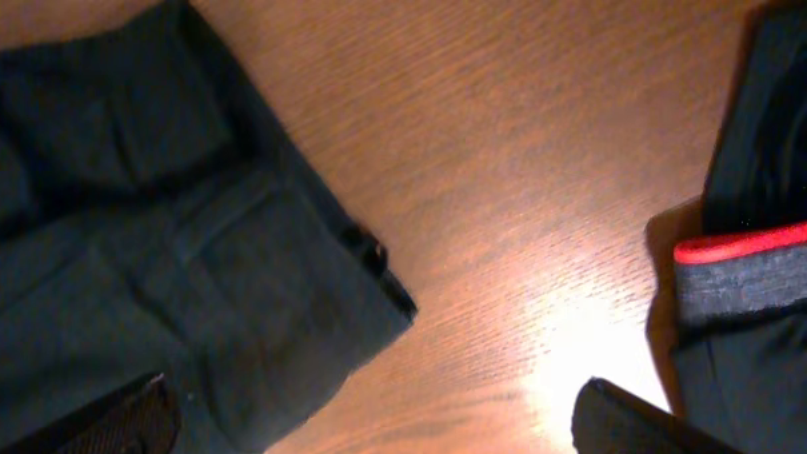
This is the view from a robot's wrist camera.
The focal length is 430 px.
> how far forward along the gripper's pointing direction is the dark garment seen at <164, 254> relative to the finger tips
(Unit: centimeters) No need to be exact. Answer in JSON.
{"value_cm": 14}
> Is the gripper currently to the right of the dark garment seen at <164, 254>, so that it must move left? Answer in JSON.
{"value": true}
